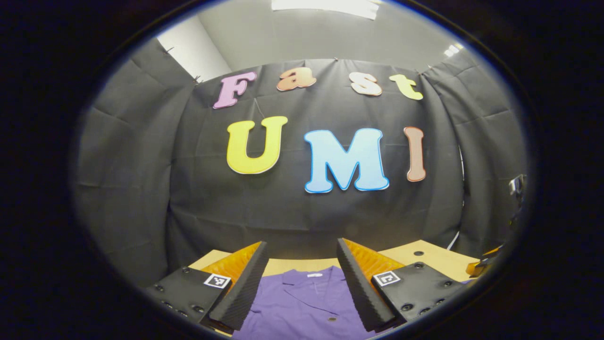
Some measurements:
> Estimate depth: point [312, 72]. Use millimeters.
approximately 842 millimeters
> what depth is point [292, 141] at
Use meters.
approximately 0.746 meters
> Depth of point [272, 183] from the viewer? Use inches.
approximately 28.1 inches
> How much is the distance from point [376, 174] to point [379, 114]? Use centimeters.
approximately 38.4 centimeters
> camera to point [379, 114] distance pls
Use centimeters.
approximately 69.9 centimeters
